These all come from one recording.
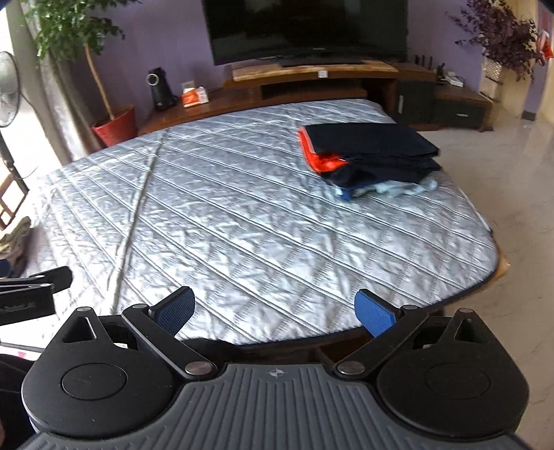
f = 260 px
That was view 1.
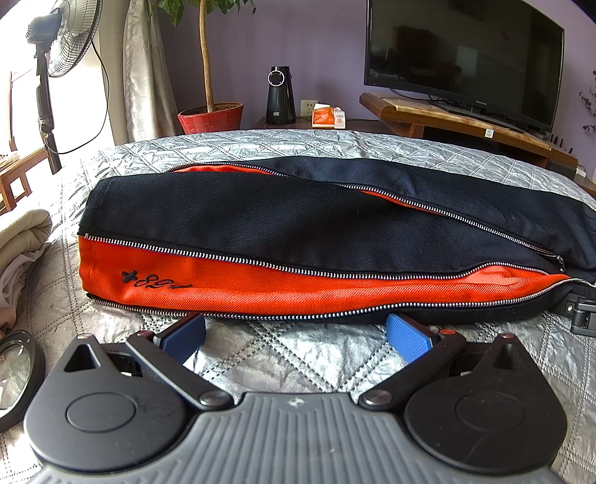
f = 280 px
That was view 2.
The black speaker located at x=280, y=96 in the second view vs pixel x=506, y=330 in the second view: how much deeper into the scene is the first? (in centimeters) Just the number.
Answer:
82.2
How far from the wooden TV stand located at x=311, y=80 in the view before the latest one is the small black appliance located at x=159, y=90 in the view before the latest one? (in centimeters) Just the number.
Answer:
75.2
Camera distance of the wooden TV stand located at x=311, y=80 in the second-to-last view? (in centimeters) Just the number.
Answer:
107.1
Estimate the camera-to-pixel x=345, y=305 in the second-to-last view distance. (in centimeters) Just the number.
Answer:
28.6
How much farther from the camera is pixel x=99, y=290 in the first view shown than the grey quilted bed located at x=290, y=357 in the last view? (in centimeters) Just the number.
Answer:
20.1
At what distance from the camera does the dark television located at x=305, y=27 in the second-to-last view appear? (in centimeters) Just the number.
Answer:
91.0
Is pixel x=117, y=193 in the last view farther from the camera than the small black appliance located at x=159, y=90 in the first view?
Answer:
no
